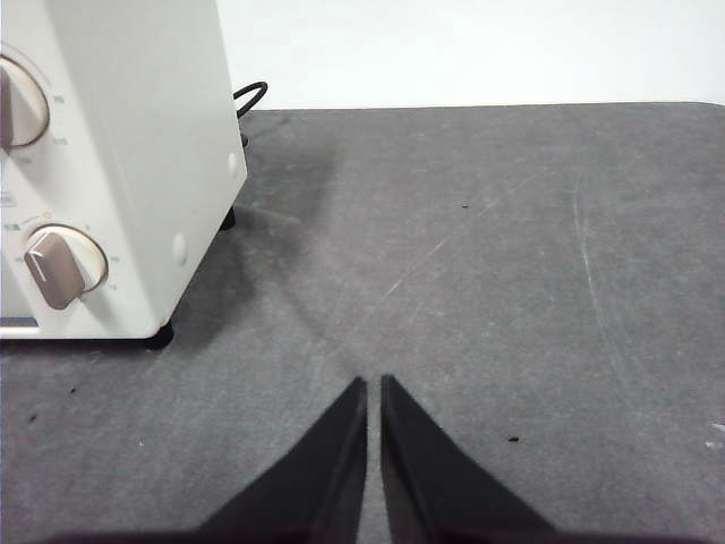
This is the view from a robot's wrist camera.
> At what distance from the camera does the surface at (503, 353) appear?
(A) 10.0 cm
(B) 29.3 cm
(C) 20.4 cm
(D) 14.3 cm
B
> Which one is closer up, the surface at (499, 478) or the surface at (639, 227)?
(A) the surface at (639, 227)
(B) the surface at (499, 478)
B
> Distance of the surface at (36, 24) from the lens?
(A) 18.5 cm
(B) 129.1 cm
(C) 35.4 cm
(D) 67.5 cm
A
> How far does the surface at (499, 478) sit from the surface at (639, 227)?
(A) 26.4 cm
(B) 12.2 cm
A
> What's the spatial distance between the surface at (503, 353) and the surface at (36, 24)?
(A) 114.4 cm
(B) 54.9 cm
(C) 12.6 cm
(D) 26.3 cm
D
